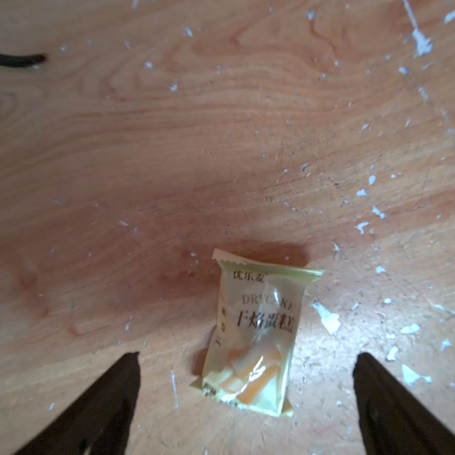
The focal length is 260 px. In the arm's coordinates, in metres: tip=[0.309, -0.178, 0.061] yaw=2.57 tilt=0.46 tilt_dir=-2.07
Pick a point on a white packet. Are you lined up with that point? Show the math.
White packet: at (245, 373)
Going straight down, the gripper lands at: (243, 335)
Error right in the picture ≈ 0.001 m
Error up in the picture ≈ -0.017 m
Picture right, in the arm's axes = (cos(yaw), sin(yaw)) = (cos(2.57), sin(2.57)) = (-0.841, 0.541)
Picture up, in the arm's axes = (-sin(yaw), cos(yaw)) = (-0.541, -0.841)
Move = error right × picture right + error up × picture up = 0.001 × (-0.841, 0.541) + (-0.017) × (-0.541, -0.841) = (0.008, 0.015) m
Target = tip + move = (0.309, -0.178) + (0.008, 0.015) = (0.317, -0.163) m
Distance to move = √(0.008² + 0.015²) = 0.017 m
Lined up (within 0.02 m)? 0.017 < 0.02, so yes
